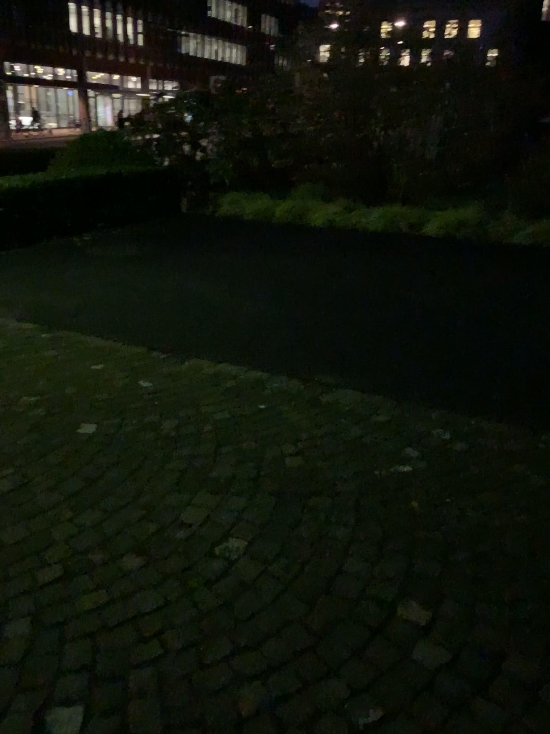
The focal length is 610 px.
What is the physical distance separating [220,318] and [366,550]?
2.78 m

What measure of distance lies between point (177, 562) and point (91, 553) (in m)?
0.30

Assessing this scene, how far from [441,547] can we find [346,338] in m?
2.28

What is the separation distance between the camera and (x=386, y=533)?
2.20 meters

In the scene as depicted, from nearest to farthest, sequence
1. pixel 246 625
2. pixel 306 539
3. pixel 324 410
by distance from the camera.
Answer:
pixel 246 625 → pixel 306 539 → pixel 324 410

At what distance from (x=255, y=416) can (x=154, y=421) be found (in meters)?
0.50

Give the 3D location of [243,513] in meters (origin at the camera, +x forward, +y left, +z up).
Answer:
(2.29, 0.11, -0.58)

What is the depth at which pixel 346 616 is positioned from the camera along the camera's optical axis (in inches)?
71.7

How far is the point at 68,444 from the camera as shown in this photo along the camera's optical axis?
273 cm

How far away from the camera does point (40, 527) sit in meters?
2.18

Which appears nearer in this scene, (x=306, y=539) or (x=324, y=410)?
(x=306, y=539)

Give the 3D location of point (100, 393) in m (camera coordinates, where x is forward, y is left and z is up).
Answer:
(3.26, 0.93, -0.18)

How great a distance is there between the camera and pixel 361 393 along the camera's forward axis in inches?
134

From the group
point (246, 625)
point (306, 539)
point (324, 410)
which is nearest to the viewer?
point (246, 625)

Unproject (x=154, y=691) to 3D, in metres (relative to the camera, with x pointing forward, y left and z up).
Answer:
(1.56, 0.30, -0.85)

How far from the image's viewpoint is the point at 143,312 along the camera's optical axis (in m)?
4.67

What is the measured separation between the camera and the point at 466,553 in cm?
211

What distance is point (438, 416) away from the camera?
3.17m

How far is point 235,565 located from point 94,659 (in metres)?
0.53

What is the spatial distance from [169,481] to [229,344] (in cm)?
172

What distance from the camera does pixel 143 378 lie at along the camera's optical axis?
3463 millimetres
